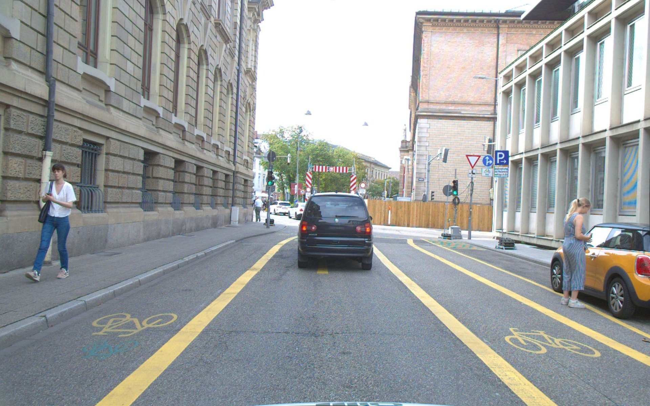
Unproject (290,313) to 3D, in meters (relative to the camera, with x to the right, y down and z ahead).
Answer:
(-0.55, 1.50, 7.54)

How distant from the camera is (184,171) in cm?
2099

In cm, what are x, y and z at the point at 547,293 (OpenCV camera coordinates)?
(417, 172, 1050)

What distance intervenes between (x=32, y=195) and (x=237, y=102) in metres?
22.6

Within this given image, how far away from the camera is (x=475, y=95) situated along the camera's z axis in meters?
49.1

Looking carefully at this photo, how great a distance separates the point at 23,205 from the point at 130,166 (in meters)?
5.22

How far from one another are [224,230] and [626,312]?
1871 centimetres

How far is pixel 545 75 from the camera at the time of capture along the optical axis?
933 inches

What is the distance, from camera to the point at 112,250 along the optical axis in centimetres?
1354

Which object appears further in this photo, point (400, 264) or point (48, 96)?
point (400, 264)

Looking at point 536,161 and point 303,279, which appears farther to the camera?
point 536,161

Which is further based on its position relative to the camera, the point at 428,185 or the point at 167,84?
the point at 428,185

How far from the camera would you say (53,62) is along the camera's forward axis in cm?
1073

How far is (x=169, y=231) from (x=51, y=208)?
997cm

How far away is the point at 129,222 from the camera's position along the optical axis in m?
14.9

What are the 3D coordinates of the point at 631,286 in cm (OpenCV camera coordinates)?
(456, 125, 828)

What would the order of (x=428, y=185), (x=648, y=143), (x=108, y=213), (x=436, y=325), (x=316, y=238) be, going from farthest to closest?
(x=428, y=185), (x=648, y=143), (x=108, y=213), (x=316, y=238), (x=436, y=325)

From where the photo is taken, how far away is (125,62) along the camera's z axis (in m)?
14.6

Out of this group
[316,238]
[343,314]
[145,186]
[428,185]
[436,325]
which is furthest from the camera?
[428,185]

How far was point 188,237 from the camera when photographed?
19.6 metres

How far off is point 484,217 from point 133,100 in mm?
33775

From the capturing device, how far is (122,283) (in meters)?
9.14

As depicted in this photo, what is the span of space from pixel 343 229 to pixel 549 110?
609 inches
